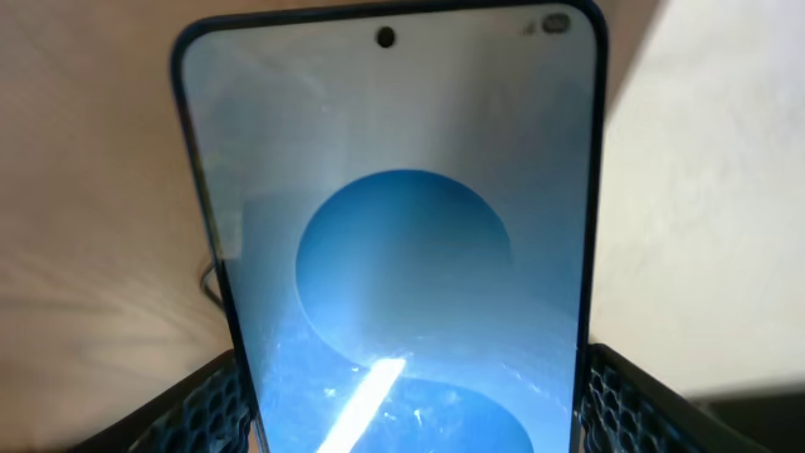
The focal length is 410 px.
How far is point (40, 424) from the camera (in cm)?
35.7
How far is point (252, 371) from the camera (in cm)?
9.0
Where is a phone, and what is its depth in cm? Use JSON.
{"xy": [393, 123], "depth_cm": 7.4}
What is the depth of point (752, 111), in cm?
36.1
